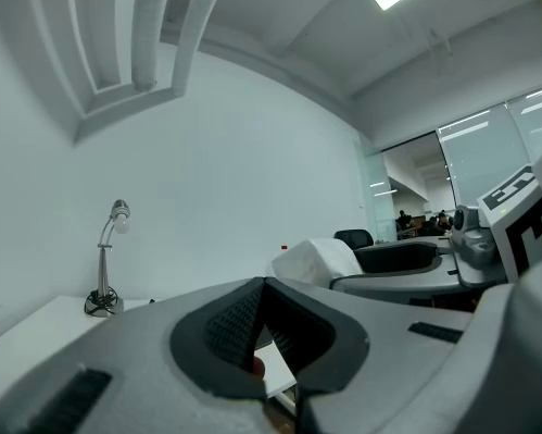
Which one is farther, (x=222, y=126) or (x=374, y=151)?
(x=374, y=151)

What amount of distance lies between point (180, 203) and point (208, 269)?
0.357 metres

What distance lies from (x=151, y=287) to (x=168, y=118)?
2.913 feet

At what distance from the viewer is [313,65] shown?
72.73 inches

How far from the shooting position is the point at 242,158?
958 mm

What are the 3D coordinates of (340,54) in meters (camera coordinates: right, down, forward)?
(1.054, -2.307, 1.622)

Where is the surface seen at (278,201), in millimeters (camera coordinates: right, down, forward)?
(51, -100, 1079)

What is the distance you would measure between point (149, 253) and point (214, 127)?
2.565 ft

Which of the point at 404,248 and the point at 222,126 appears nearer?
the point at 404,248

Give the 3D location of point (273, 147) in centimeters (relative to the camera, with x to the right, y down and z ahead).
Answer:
(1.8, -49.4, 109.9)

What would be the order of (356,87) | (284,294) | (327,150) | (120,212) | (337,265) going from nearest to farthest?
(284,294) < (337,265) < (120,212) < (327,150) < (356,87)

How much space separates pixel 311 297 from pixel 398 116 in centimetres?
321.0

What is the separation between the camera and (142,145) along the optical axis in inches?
25.37

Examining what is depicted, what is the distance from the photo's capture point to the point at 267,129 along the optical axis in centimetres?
108.8

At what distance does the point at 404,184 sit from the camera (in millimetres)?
3561

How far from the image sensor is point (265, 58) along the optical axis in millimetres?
1365

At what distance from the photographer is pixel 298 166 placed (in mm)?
1217

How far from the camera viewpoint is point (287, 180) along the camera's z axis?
3.732 ft

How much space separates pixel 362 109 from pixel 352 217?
2196mm

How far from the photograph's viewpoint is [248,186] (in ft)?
3.159

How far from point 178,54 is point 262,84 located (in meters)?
0.801

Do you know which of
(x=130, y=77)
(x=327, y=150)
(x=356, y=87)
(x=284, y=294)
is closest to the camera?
(x=284, y=294)

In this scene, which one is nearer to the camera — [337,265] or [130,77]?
[337,265]
